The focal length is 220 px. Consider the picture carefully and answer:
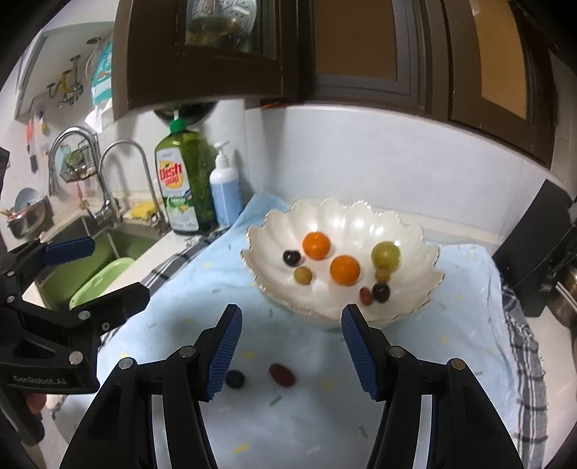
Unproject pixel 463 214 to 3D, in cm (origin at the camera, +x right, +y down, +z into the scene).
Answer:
(35.6, -6.9, 35.6)

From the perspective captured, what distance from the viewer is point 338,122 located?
0.345 meters

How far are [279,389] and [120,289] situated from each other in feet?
0.589

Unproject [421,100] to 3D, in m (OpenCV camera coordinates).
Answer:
(0.294, -0.336, 0.359)

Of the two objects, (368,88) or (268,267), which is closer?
(268,267)

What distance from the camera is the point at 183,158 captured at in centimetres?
35.3

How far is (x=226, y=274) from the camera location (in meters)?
0.346

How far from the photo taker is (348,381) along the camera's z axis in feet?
0.657

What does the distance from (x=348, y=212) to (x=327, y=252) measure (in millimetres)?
106

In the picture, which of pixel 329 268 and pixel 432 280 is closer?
pixel 432 280

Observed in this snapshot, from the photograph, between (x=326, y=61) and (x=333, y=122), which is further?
(x=326, y=61)

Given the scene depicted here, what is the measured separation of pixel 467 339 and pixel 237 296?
1.105 ft

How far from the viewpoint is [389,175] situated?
373mm

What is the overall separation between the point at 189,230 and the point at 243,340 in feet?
0.958

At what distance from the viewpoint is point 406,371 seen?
0.062 m

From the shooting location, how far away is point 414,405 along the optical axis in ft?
0.155

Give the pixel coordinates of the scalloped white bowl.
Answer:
(414, 230)

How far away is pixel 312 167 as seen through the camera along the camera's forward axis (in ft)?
1.347

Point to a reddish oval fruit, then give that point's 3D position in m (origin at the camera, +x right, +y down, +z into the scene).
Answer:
[281, 375], at (-0.010, 0.130, 0.202)
